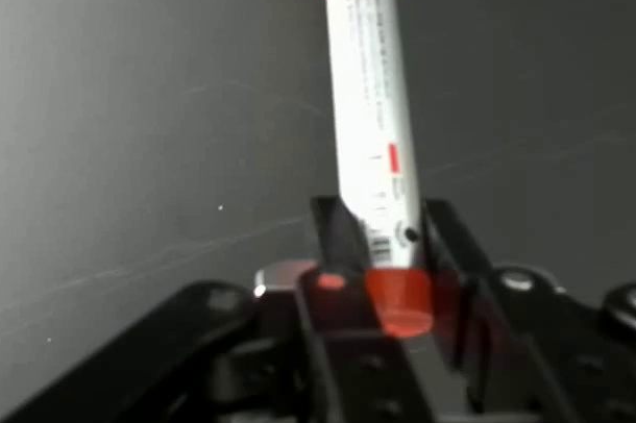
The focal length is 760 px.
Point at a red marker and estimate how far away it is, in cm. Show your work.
Location: (370, 89)
Opposite edges: (332, 89), (405, 82)
Span in the image = sqrt((405 - 332)^2 + (89 - 82)^2) = 73 px
Physical span: about 1.6 cm
Depth = focal length * physical span / span in the image = 760 * 1.6 / 73 = 16.7 cm
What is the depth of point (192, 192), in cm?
24.5
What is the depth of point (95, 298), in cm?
25.0
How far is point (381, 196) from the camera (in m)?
0.158
